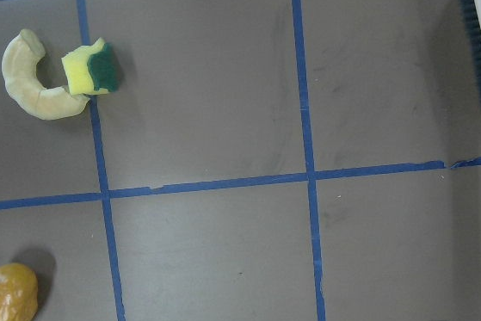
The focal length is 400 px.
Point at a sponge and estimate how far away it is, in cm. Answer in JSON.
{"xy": [91, 65], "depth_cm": 40.8}
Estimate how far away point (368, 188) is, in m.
0.465
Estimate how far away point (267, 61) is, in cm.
45.1
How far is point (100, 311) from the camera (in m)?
0.492
